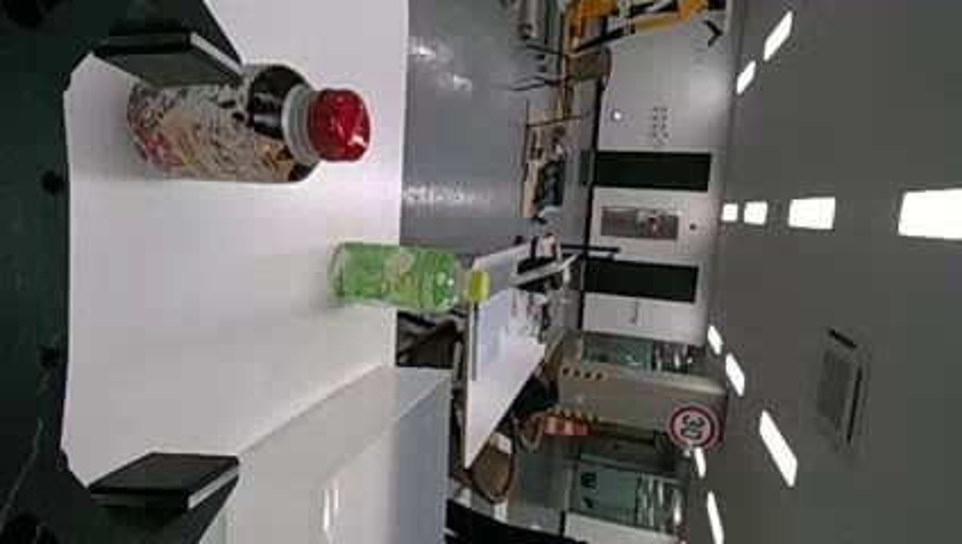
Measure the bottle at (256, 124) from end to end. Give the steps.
Actual span ≈ 13.2 cm
Edge pixels: (128, 124), (368, 124)
Span in pixels = 368 − 128 = 240 px
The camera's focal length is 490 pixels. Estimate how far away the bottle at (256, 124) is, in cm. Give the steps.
Depth = focal length × actual span / span in pixels = 490 × 13.2 / 240 = 26.9 cm
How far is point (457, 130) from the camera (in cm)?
317.0
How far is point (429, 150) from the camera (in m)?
2.845
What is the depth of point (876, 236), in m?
3.508
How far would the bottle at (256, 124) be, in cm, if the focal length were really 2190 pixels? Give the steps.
Depth = focal length × actual span / span in pixels = 2190 × 13.2 / 240 = 120.5 cm
